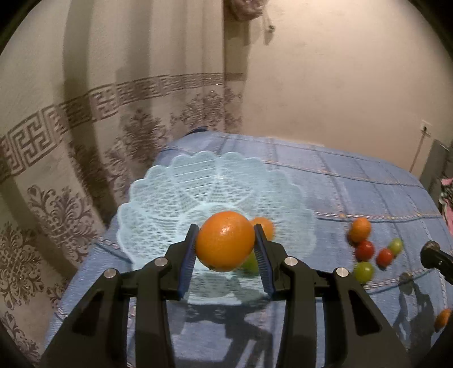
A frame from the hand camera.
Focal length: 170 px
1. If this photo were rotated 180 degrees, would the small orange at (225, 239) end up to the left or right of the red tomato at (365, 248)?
Right.
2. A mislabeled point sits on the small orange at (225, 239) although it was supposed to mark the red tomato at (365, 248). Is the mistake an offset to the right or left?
Left.
